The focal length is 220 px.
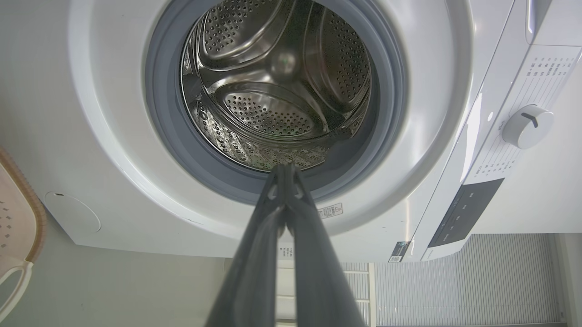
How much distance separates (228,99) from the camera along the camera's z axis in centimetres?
69.9

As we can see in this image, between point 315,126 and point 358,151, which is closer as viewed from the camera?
point 358,151

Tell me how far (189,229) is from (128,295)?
496mm

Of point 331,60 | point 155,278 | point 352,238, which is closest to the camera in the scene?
point 352,238

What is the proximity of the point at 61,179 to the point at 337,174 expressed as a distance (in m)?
0.466

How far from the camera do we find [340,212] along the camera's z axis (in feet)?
1.307

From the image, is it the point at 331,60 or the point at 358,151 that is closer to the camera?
the point at 358,151

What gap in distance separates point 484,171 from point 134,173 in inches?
21.50

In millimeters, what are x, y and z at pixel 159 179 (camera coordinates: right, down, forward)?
(-219, 36, 378)

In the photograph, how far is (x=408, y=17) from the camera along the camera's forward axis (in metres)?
0.239

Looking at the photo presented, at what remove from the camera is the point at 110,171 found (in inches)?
13.78

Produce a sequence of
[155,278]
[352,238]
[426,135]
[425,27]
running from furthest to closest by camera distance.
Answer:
[155,278] → [352,238] → [426,135] → [425,27]

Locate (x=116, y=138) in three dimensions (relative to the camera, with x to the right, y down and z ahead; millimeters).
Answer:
(-260, -29, 335)

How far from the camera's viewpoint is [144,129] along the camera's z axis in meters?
0.329

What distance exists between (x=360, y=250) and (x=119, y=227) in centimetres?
46.4

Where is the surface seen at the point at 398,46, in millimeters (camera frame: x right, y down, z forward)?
(127, -129, 256)

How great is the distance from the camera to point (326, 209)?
1.303 feet

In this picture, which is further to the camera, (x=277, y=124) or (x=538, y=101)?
(x=277, y=124)

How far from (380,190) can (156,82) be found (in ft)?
1.196

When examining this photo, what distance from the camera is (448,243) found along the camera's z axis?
16.76 inches

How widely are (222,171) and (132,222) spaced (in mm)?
201

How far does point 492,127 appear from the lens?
0.288 m

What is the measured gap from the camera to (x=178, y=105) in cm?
35.2
